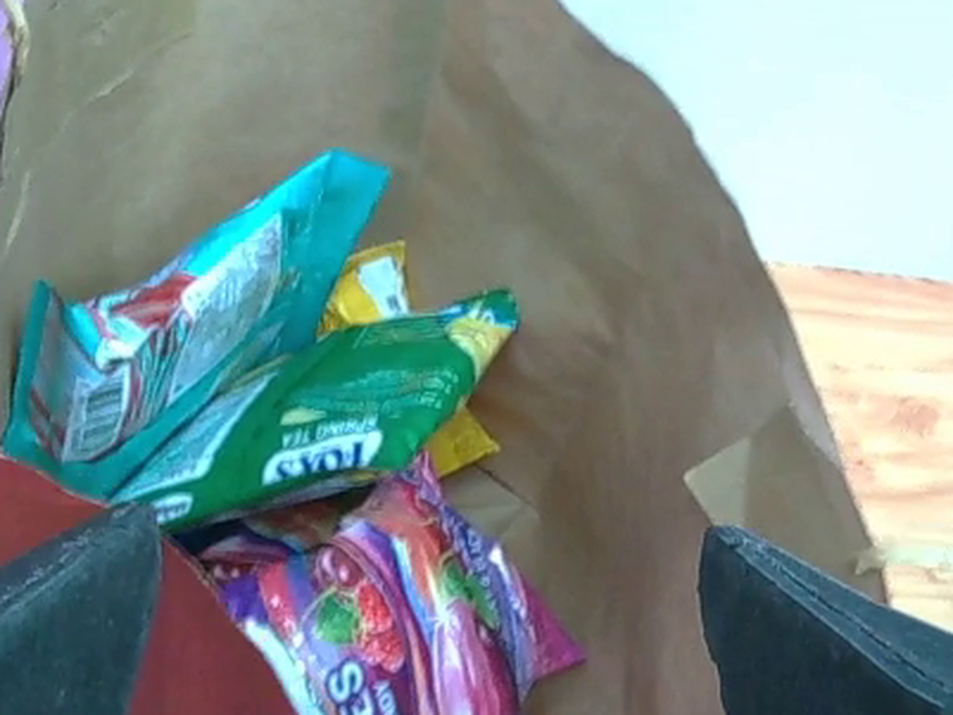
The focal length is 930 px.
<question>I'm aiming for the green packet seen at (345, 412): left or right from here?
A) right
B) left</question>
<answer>B</answer>
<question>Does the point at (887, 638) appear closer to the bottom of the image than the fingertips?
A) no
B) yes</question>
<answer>B</answer>
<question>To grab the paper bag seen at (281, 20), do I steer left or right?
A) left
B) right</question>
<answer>A</answer>
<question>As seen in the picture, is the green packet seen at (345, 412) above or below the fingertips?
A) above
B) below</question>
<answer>A</answer>
